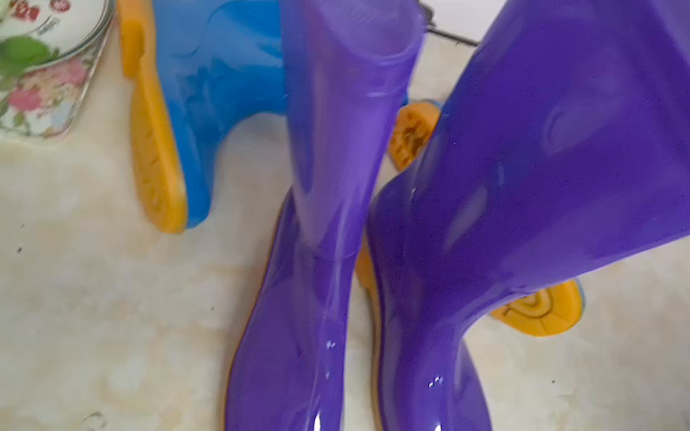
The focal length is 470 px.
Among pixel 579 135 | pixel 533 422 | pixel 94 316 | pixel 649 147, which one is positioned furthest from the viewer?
pixel 533 422

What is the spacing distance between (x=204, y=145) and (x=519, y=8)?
225 millimetres

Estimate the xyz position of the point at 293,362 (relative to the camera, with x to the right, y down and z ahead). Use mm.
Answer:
(-34, 89, 298)

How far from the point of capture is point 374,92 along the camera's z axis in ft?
0.499

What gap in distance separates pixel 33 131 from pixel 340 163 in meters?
0.319

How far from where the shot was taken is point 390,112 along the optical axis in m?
0.164

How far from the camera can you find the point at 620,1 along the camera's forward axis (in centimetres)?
20.9

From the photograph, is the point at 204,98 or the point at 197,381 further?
the point at 204,98

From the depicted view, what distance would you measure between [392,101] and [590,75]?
109 mm

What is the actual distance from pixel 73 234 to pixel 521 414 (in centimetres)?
39.1

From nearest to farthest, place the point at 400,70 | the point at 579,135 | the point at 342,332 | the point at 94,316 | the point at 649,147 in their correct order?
the point at 400,70, the point at 649,147, the point at 579,135, the point at 342,332, the point at 94,316

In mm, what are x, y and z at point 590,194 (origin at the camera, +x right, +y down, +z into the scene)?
(106, -8, 223)

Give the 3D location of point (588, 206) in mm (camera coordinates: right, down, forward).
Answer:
(106, -3, 225)

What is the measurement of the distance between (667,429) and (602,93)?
378 mm

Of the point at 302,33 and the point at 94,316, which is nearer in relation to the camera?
the point at 302,33

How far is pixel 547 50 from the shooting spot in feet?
0.786

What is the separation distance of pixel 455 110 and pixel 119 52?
32.9 cm

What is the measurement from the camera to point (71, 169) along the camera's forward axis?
0.365 m

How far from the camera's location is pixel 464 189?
296 mm

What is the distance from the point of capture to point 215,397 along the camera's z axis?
12.77 inches

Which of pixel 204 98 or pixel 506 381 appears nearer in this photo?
pixel 204 98

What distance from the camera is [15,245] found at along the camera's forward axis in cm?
32.1

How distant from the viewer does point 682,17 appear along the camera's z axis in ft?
0.658
